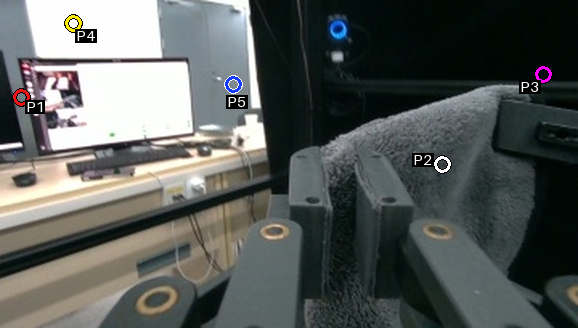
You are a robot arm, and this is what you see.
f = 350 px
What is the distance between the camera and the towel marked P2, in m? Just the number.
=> 0.15
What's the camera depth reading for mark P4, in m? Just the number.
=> 3.27
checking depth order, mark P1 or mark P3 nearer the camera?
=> mark P3
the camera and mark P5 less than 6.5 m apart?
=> yes
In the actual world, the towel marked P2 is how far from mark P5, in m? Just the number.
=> 5.21
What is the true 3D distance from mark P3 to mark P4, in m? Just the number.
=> 3.75
